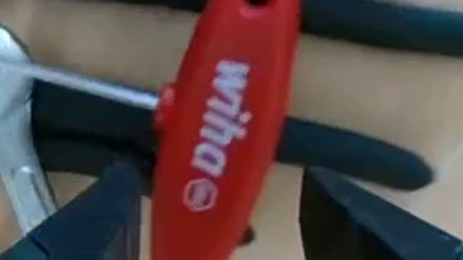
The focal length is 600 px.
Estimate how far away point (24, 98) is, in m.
0.148
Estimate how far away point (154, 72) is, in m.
0.156
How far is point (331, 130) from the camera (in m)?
0.143
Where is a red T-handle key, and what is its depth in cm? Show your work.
Pixel: (213, 124)
Opposite edges: (160, 103), (282, 133)
Apparent size = sqrt((282 - 160)**2 + (133 - 103)**2) = 126 px
True size ~ 2.7 cm
Distance = focal length * true size / apparent size = 600 * 2.7 / 126 = 12.9 cm
